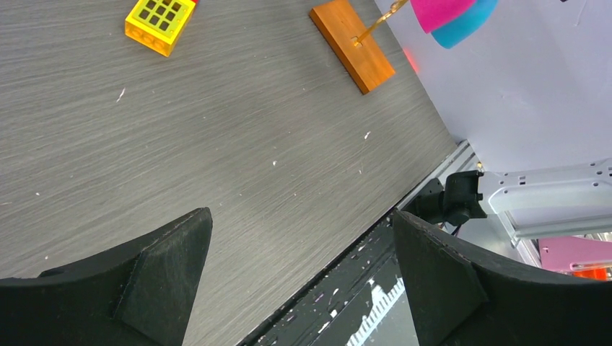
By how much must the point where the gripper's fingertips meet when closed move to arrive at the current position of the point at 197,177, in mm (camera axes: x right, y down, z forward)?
(-153, -13, 299)

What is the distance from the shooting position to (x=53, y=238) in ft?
1.137

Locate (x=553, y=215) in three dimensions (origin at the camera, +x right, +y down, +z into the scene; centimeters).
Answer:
(63.1, 10.6, 78.8)

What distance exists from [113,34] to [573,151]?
3.040ft

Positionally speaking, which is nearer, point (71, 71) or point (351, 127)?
point (71, 71)

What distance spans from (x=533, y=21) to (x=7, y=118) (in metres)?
0.903

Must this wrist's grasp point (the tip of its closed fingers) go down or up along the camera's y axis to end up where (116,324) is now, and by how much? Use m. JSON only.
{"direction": "down", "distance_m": 0.018}

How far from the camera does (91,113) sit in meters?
0.401

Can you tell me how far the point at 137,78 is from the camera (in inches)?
17.48

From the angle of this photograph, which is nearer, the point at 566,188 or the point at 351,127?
the point at 566,188

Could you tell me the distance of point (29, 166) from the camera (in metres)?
0.353

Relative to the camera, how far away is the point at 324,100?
2.033 feet

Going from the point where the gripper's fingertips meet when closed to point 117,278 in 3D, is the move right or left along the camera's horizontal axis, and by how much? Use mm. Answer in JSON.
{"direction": "left", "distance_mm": 42}

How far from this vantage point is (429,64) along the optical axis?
825 millimetres

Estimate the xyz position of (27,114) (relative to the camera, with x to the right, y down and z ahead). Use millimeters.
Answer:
(-331, -71, 366)

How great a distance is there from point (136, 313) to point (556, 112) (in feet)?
2.851

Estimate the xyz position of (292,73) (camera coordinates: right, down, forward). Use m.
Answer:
(-0.026, -0.191, 0.596)

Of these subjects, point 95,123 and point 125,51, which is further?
point 125,51

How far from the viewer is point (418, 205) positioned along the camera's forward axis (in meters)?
0.650

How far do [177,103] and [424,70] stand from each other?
653 mm

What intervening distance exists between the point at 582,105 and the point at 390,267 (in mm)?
535

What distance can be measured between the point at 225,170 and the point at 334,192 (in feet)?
0.662

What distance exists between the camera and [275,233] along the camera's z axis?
48.7 cm

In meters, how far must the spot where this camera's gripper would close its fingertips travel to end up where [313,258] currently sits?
0.379

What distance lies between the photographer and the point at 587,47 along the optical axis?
1.988 feet

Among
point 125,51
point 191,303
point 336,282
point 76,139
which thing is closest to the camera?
point 191,303

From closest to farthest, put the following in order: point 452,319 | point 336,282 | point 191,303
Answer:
point 452,319
point 191,303
point 336,282
